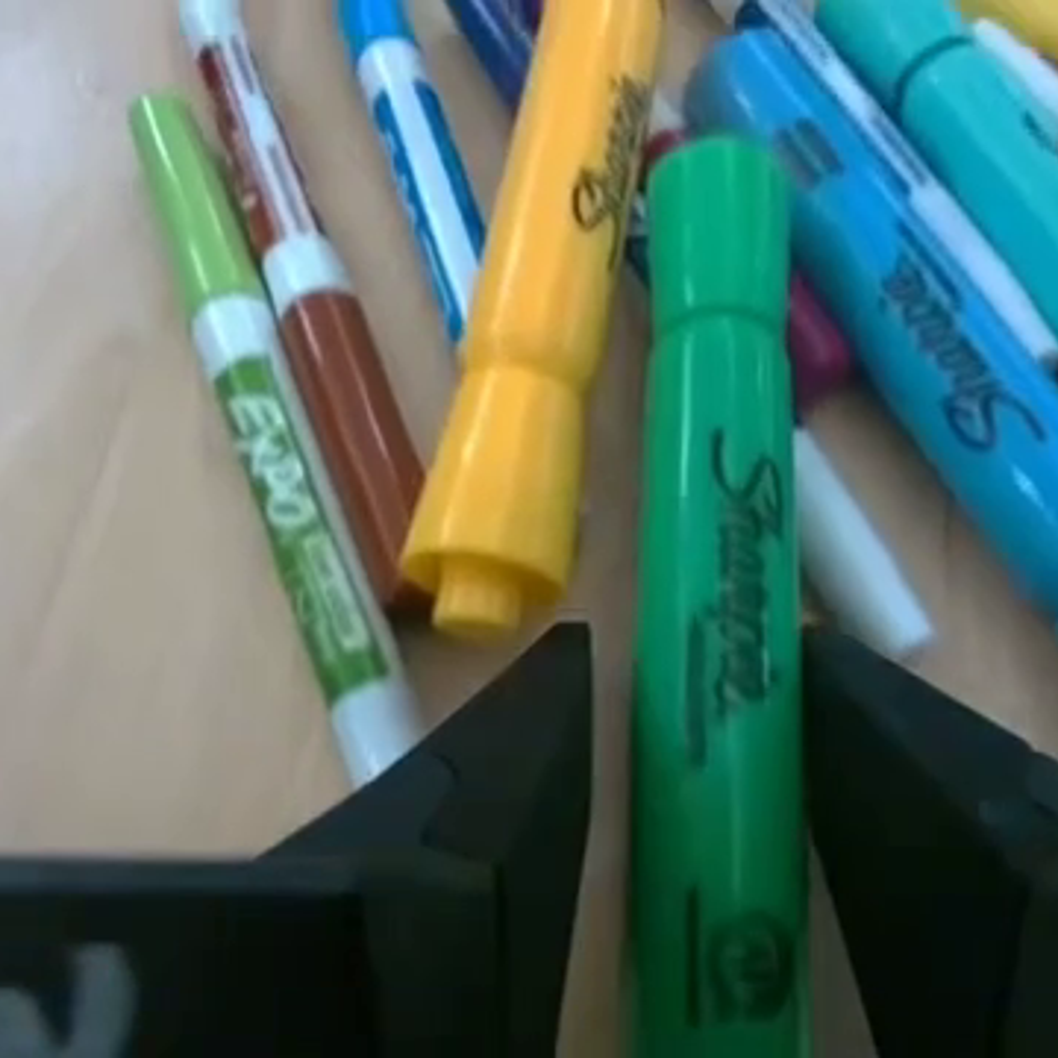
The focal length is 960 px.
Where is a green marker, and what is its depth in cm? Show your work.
Position in the image: (712, 559)
Opposite edges: (639, 596), (797, 596)
Size in pixels = 797 - 639 = 158 px
Actual size ~ 1.7 cm
Distance = focal length * actual size / size in pixels = 960 * 1.7 / 158 = 10.3 cm
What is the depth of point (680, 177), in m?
0.119
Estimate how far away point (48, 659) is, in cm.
11.9
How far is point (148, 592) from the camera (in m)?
0.123
